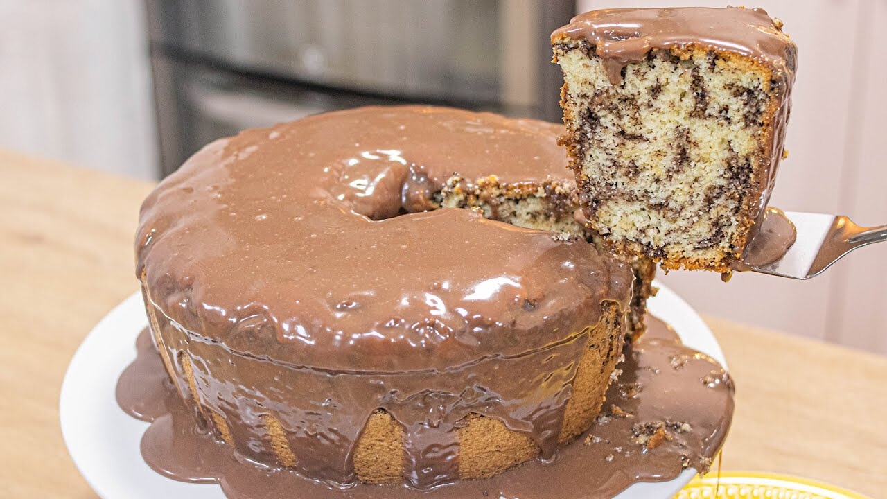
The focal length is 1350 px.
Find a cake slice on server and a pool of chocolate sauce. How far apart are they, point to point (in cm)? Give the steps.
Cake slice on server: at (676, 126), depth ~ 50.6 cm
Pool of chocolate sauce: at (596, 464), depth ~ 53.1 cm
Gap in the image plane ~ 13.3 cm
Depth gap = 53.1 - 50.6 = 2.5 cm
Distance = sqrt(gap in the image plane**2 + depth gap**2) = sqrt(13.3**2 + 2.5**2) = 13.5 cm
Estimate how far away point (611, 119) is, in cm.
51.5
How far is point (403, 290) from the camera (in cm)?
50.0
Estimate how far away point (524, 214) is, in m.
0.583
